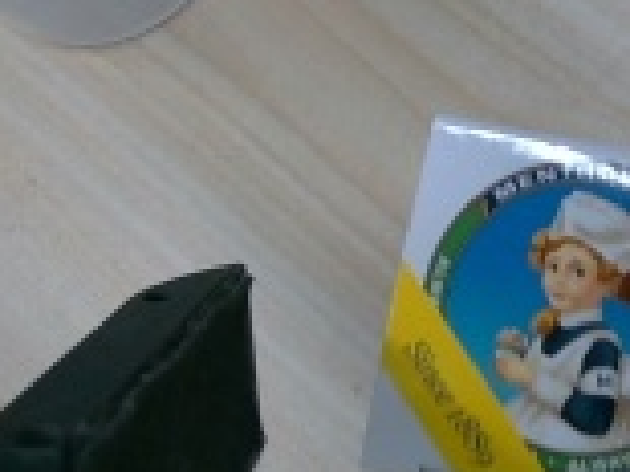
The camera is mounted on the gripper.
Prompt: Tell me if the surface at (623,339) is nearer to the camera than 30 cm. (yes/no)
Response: yes

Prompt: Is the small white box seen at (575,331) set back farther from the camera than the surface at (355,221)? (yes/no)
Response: no

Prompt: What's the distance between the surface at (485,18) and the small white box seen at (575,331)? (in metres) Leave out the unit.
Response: 0.079

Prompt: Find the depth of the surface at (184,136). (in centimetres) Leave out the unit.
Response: 18.7

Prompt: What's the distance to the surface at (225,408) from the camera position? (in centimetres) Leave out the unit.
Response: 9.4

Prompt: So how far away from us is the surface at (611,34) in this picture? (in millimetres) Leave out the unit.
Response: 168

